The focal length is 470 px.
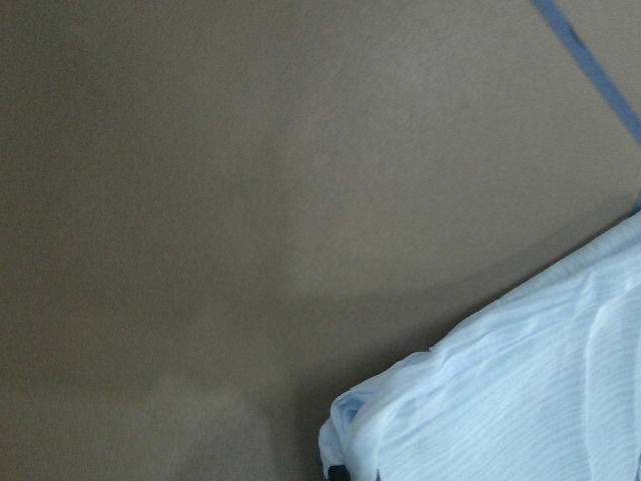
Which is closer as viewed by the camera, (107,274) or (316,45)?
(107,274)

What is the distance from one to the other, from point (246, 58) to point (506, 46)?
11.7cm

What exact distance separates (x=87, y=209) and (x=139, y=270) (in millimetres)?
25

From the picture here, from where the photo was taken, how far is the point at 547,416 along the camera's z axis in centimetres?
23.5

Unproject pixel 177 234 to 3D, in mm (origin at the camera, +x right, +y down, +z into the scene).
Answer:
(-48, -3, 157)

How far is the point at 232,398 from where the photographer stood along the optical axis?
0.170 metres

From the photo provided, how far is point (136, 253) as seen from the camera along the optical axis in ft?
0.501

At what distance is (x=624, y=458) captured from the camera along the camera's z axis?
0.875ft

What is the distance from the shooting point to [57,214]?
143 mm

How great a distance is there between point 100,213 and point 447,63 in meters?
0.146

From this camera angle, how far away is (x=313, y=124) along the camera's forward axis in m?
0.171

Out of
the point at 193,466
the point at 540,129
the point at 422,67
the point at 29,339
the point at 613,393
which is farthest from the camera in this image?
the point at 613,393

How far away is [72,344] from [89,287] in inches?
0.74

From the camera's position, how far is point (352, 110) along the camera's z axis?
0.177 metres

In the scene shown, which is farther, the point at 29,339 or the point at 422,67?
the point at 422,67

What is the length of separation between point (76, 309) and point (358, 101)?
12.3 centimetres

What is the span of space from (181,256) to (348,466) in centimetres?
9.3

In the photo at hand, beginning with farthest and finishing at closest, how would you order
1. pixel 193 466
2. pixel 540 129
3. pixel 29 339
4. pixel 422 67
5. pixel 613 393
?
pixel 613 393, pixel 540 129, pixel 422 67, pixel 193 466, pixel 29 339

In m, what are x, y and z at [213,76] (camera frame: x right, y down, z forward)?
(-0.036, -0.056, 0.158)

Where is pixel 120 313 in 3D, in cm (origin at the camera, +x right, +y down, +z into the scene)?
(-6.6, 2.3, 15.2)

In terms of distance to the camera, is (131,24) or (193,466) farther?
(193,466)

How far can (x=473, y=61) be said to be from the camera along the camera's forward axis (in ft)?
0.653

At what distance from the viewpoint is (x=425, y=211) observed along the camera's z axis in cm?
19.5
